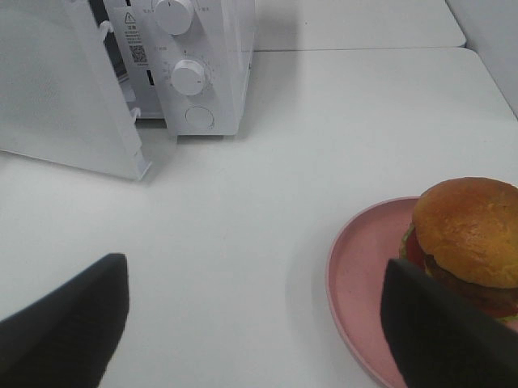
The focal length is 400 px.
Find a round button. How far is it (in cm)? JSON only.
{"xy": [198, 116], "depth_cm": 50.9}
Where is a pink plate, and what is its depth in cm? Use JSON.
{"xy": [367, 242], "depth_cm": 38.9}
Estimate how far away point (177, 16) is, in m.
0.398
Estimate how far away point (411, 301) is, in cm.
10.1
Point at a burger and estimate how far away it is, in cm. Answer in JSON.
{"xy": [461, 238], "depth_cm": 26.9}
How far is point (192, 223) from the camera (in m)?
0.436
